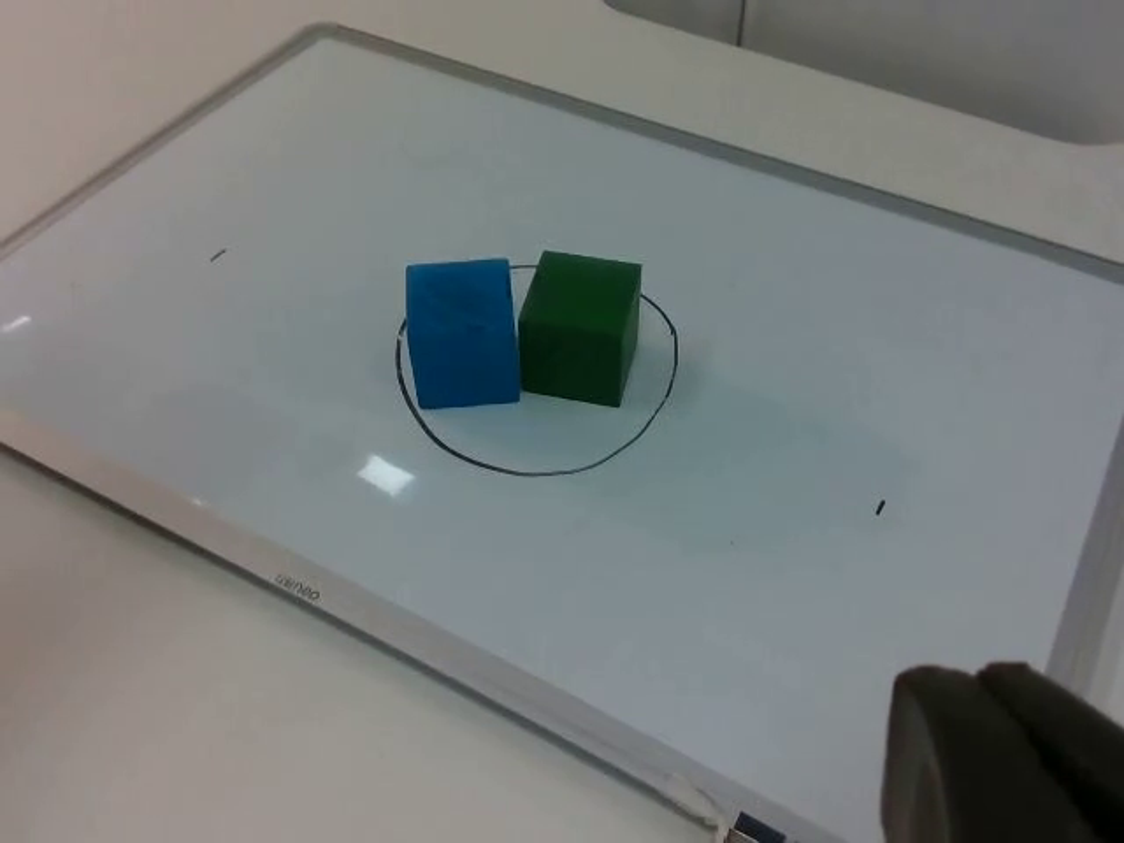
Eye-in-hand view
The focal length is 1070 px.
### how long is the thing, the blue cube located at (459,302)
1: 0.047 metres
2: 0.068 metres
2: 0.068 metres

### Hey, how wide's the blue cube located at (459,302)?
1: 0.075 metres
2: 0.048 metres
2: 0.048 metres

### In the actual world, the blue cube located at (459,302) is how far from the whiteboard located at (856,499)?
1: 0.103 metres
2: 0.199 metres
2: 0.199 metres

